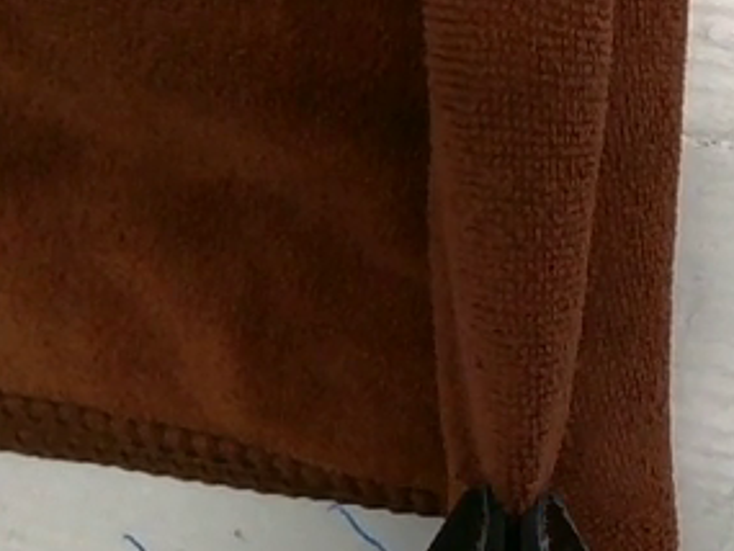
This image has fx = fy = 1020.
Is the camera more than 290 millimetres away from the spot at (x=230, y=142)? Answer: no
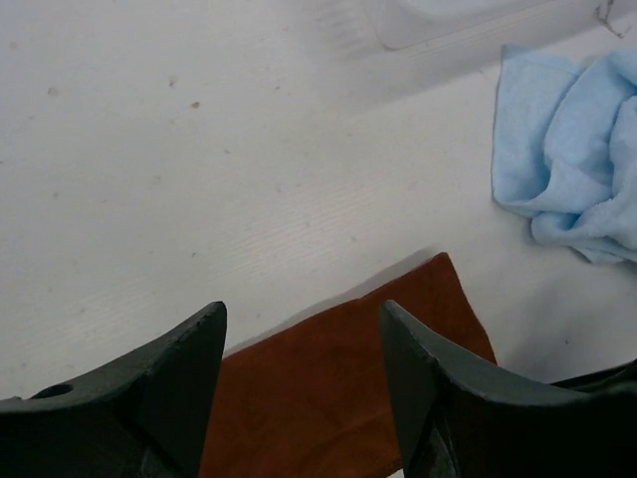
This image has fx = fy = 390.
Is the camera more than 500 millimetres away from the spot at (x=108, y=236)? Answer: no
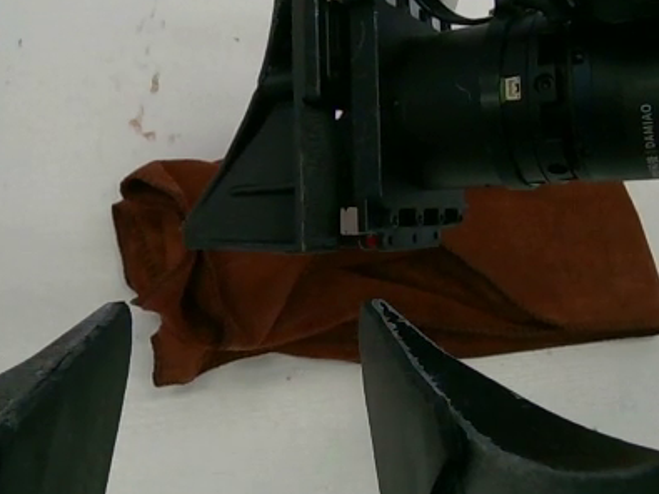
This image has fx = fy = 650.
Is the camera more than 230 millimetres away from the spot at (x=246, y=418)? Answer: yes
